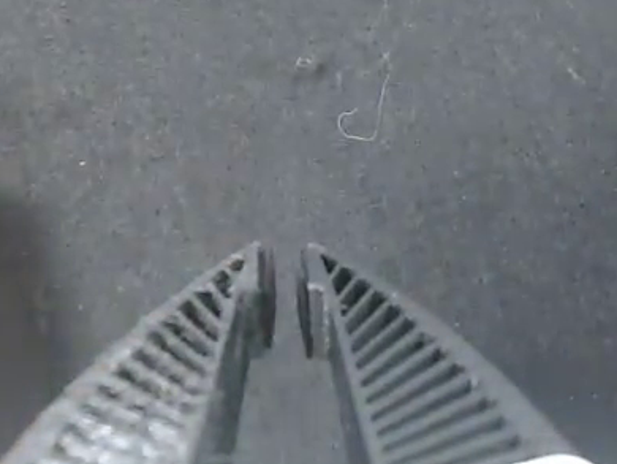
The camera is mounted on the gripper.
The camera depth at the point at (152, 385) is 0.099 metres.
The distance between the lens and the point at (465, 83) is 0.179 metres.
The camera sees the point at (560, 206) at a depth of 0.169 metres.
The point at (442, 62) is at a depth of 0.181 metres.
distance from the point at (152, 385) to the point at (363, 247) is roughly 0.085 metres
